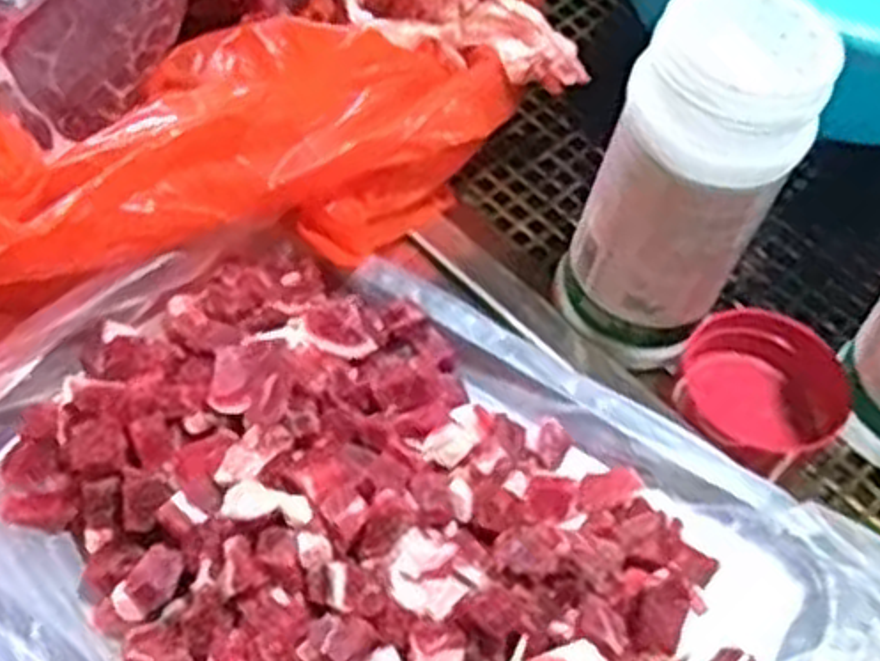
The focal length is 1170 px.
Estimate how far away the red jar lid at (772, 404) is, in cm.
47.2
